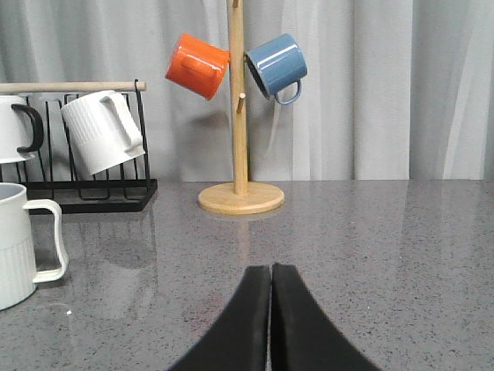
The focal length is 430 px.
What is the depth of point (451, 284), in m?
0.416
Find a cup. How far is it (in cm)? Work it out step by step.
Position in the image: (198, 63)
Endpoints: (172, 56), (222, 77)
Size in the image = √((222 - 172)² + (77 - 56)²) = 54 px
Actual size ≈ 7.3 cm
Distance = focal length · actual size / size in the image = 430 · 7.3 / 54 = 58.1 cm
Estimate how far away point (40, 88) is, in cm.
63.9
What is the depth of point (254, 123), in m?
0.759
